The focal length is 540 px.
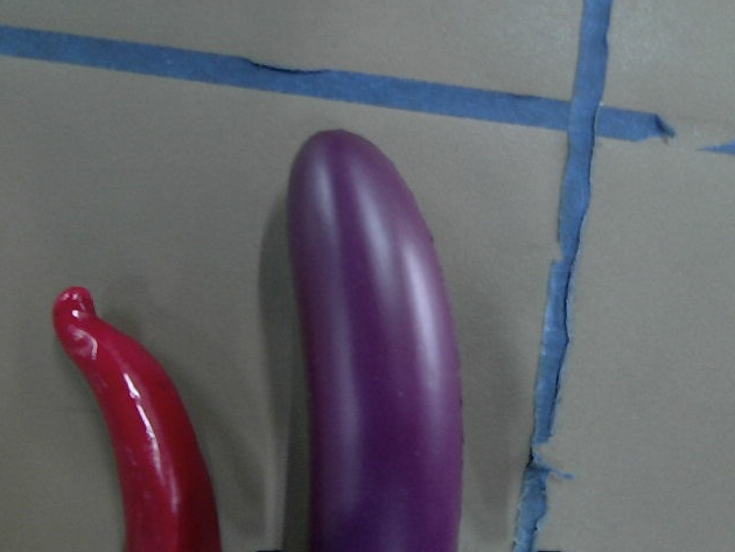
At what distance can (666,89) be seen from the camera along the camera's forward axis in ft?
0.575

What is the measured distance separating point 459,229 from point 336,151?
0.162 feet

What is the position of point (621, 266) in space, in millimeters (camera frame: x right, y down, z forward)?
(81, -3, 173)

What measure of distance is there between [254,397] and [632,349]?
0.121 metres

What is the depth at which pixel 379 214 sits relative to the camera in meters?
0.144

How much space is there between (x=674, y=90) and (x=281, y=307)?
0.145 m

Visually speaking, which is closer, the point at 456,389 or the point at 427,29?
the point at 456,389

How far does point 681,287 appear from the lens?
172mm

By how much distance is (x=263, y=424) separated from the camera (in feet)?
0.561

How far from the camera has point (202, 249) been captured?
0.174 m

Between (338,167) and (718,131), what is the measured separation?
126 millimetres

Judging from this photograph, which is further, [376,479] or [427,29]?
[427,29]

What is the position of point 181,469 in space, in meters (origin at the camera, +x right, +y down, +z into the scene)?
(-0.052, 0.054, 0.151)

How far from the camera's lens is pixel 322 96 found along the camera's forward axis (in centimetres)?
17.6

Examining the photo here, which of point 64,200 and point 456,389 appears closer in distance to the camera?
point 456,389

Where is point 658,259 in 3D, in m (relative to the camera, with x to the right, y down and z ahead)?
(0.093, -0.005, 0.173)

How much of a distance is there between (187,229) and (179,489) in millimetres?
78

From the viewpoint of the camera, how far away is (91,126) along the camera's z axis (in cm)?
17.6

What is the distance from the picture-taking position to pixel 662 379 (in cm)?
17.1

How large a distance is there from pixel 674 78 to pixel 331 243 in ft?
0.415

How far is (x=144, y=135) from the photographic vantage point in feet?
0.576
